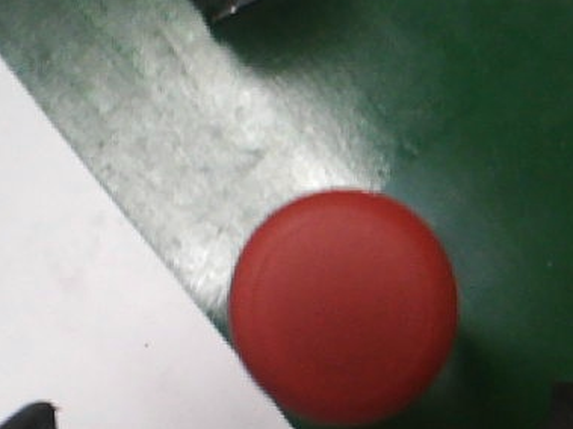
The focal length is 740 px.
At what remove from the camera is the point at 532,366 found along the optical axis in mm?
187

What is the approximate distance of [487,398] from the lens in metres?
0.187

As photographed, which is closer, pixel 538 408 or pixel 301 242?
pixel 301 242

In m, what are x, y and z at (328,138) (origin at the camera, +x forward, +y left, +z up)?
(0.196, -0.011, 0.020)

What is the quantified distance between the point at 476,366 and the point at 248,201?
0.238 ft

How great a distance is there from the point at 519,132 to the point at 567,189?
0.063 feet

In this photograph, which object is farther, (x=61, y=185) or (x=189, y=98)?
(x=61, y=185)

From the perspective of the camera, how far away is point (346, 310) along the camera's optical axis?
90mm

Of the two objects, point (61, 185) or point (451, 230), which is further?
point (61, 185)

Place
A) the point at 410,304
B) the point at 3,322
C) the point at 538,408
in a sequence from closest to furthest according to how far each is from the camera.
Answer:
the point at 410,304 < the point at 538,408 < the point at 3,322

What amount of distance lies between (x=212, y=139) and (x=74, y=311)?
0.339ft

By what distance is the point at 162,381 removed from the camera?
26.3 centimetres

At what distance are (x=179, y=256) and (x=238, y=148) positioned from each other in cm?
3.2

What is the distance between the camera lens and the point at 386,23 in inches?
7.79

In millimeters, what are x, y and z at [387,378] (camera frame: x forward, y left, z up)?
(89, -12, -20)

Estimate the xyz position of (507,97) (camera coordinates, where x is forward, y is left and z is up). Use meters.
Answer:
(0.193, -0.057, 0.030)

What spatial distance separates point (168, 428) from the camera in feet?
0.858

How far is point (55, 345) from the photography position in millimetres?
266

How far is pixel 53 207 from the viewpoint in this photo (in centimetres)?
26.9

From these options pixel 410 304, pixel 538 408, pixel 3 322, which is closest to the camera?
pixel 410 304

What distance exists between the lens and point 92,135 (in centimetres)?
20.1

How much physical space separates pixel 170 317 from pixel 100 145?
0.277 ft
